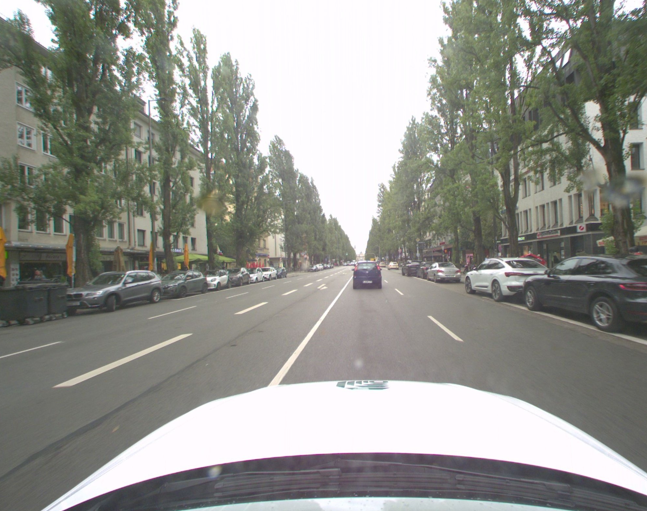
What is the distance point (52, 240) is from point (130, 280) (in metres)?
16.5

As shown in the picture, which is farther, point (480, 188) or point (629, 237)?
point (480, 188)

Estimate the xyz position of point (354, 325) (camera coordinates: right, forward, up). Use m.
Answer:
(0.80, 7.55, -1.67)

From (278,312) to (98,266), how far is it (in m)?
15.5

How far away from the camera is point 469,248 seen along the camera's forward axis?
5269cm

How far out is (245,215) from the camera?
41842 millimetres

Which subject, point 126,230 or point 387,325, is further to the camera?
point 126,230

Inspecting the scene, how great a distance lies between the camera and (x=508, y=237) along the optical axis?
68.5ft

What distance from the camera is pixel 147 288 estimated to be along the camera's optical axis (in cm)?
1634

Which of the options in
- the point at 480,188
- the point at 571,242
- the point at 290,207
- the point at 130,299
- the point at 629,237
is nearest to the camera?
the point at 629,237

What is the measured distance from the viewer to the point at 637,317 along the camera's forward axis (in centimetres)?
526

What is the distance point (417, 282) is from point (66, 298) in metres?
18.5

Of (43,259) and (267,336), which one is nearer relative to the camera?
(267,336)

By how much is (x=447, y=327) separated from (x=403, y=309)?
9.37 ft

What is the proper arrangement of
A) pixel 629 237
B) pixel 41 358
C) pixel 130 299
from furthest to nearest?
pixel 130 299 → pixel 629 237 → pixel 41 358

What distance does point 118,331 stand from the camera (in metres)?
8.78

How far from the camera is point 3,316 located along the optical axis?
46.7 ft

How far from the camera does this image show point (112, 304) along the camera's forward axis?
46.5ft

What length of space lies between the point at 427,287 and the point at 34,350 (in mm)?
15473

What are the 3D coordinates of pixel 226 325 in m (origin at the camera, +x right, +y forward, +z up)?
(-2.38, 8.32, -1.76)

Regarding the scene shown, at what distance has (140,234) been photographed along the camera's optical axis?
3618 centimetres

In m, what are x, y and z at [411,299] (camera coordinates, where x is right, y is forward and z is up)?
(3.50, 12.03, -1.72)

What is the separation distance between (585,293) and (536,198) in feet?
94.3
